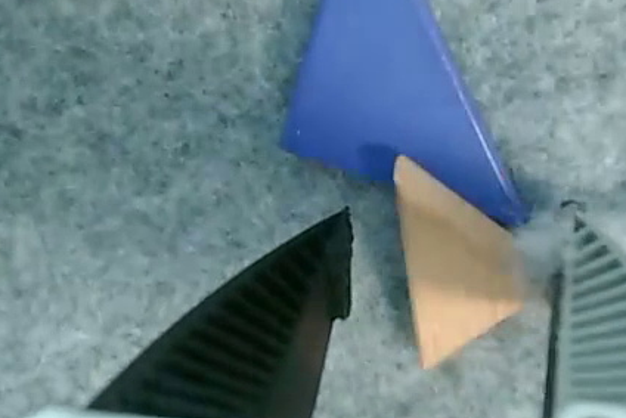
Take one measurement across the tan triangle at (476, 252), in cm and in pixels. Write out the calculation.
Physical span: about 2.0 cm
Edges: (406, 263), (514, 247)
Span in pixels = sqrt((514 - 406)^2 + (263 - 247)^2) = 109 px
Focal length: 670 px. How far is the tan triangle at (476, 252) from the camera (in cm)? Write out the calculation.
Depth = focal length * physical span / span in pixels = 670 * 2.0 / 109 = 12.3 cm
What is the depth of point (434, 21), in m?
0.115
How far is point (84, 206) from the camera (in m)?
0.136
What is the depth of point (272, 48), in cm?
12.2
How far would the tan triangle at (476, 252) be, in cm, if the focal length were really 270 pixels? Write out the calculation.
Depth = focal length * physical span / span in pixels = 270 * 2.0 / 109 = 5.0 cm
